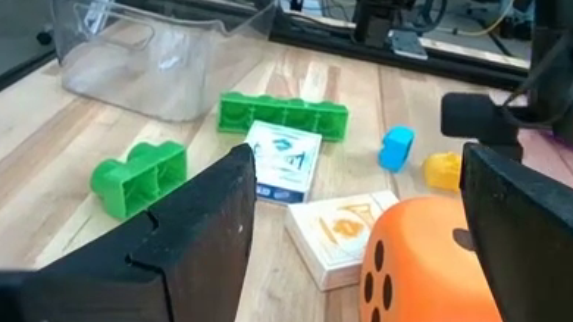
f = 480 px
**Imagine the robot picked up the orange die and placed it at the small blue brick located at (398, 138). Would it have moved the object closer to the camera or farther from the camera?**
farther

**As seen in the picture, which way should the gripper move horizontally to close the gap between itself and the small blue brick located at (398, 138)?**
right

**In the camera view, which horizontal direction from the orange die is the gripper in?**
left

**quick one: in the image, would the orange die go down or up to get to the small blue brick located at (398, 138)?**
up

